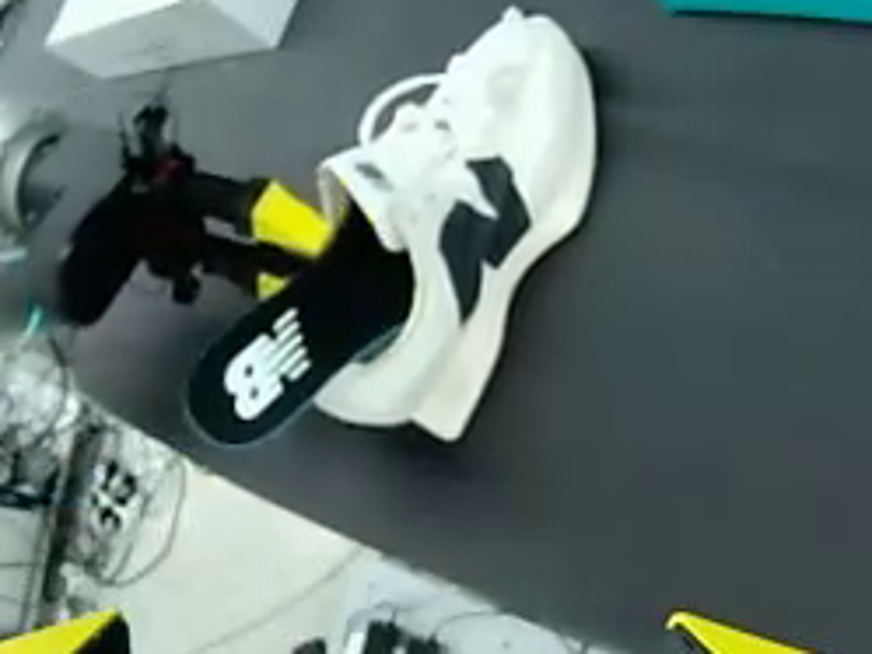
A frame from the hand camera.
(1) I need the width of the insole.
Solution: A gripper closing on the insole needs an opening of about 50 mm.
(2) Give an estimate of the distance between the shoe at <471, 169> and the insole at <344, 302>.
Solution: In the real scene, the shoe at <471, 169> and the insole at <344, 302> are separated by 110 mm, point to point.
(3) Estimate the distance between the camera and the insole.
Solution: The range from the camera to the insole is 388 mm.
